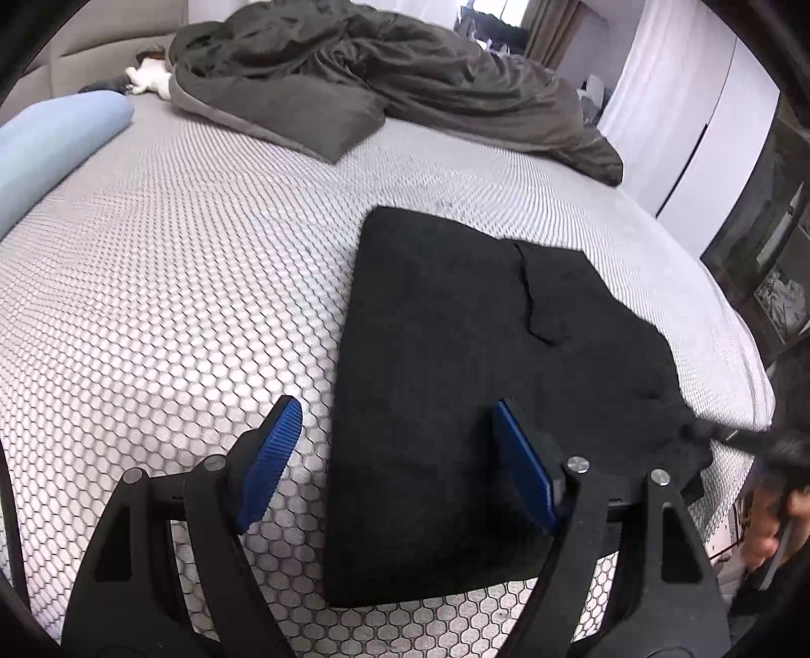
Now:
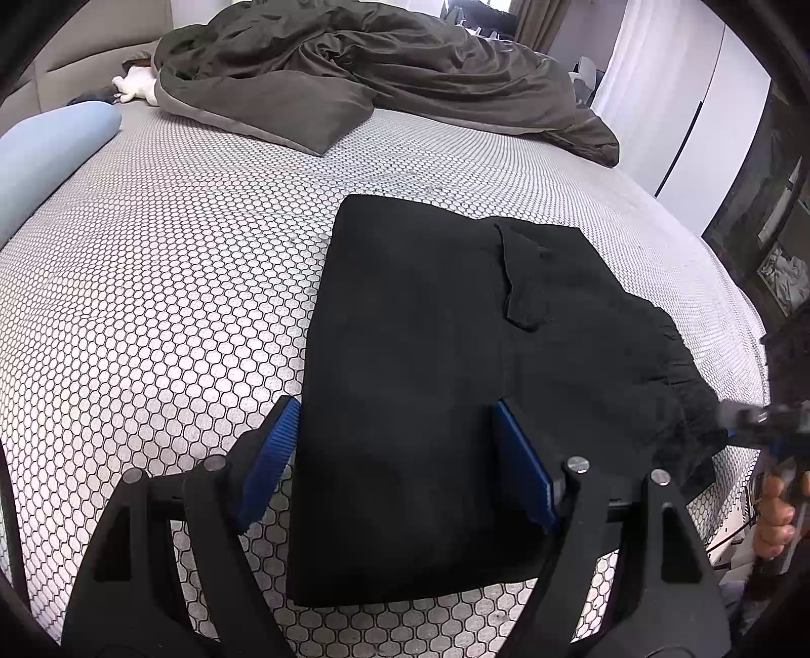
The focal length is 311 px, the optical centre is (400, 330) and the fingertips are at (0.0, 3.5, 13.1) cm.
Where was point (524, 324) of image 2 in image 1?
[548, 338]
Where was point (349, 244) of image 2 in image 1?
[379, 255]
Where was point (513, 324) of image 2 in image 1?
[537, 338]
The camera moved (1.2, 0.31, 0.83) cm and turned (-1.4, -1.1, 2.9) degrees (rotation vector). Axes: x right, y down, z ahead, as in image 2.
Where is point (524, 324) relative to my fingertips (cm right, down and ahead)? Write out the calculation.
Match in image 1: (548, 338)
Lens distortion: too large to triangulate
Estimated depth ~ 16.7 cm
Right of the camera ~ 7.1 cm
Down from the camera ~ -0.3 cm
Offset = (right, down, depth) - fingertips = (7.1, -0.3, 16.7) - (0.0, 3.5, 13.1) = (7.1, -3.8, 3.6) cm
Between the fingers? no
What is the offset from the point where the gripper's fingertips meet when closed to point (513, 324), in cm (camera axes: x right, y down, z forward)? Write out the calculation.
Match in image 1: (537, 338)
Lens distortion: too large to triangulate
Estimated depth ~ 16.7 cm
Right of the camera ~ 6.4 cm
Down from the camera ~ -0.3 cm
Offset = (right, down, depth) - fingertips = (6.4, -0.3, 16.7) - (0.0, 3.5, 13.1) = (6.4, -3.8, 3.6) cm
Between the fingers? no
